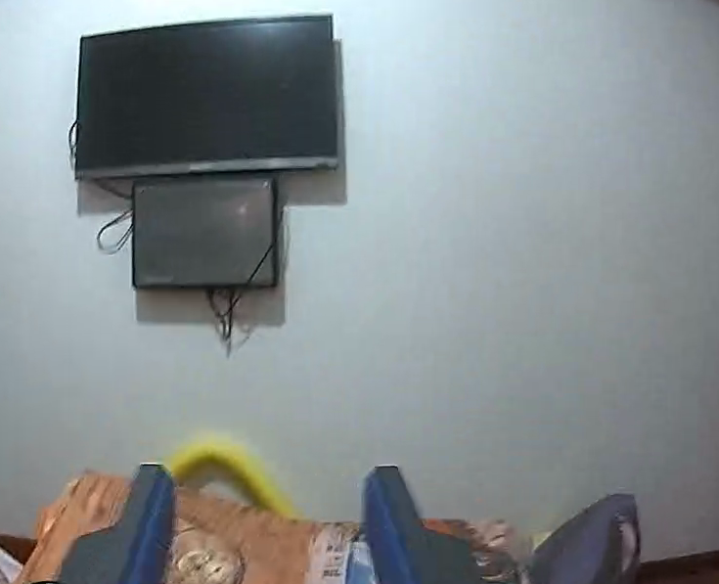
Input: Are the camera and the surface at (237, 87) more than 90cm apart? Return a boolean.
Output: True
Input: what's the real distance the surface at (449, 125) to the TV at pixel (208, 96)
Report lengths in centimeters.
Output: 65.8cm.
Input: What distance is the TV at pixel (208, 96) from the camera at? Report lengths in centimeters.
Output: 152.7cm.
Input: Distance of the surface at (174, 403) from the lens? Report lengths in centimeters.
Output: 160.7cm.
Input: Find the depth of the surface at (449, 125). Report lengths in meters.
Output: 1.633m.
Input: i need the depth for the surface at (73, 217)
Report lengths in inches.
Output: 62.3in.
